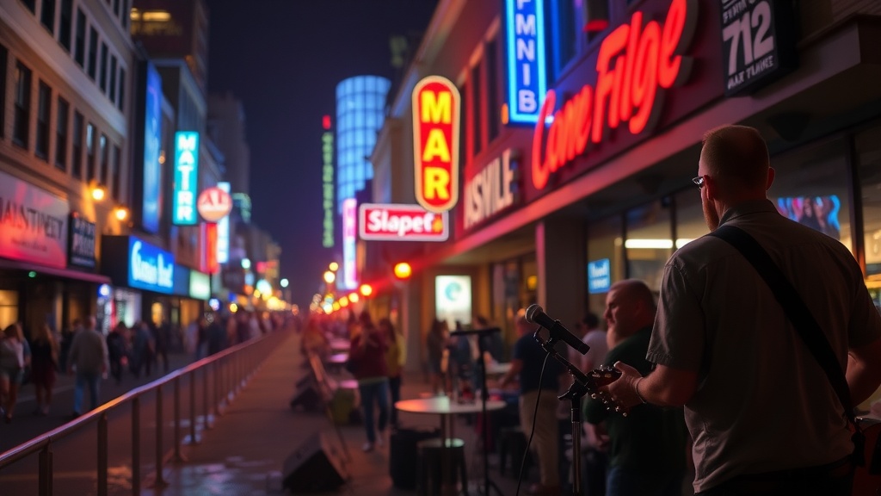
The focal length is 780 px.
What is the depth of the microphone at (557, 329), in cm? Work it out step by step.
Edges: (527, 308), (585, 354)
Physical size across the line of sight ≈ 27.4 cm
Size in pixels = sqrt((585 - 527)^2 + (354 - 308)^2) = 74 px
Depth = focal length * physical size / size in pixels = 780 * 27.4 / 74 = 288.8 cm
